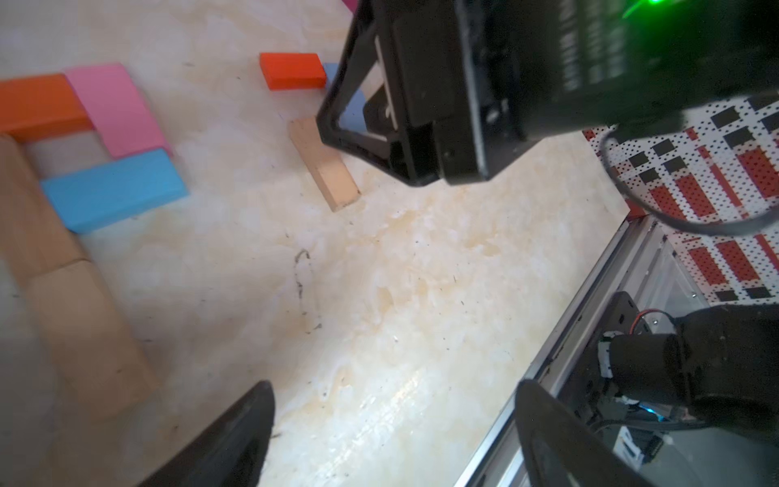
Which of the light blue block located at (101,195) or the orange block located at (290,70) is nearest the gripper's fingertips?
The nearer one: the light blue block.
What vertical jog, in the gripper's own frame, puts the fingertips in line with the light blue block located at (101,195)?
You'd move 4.0 cm up.
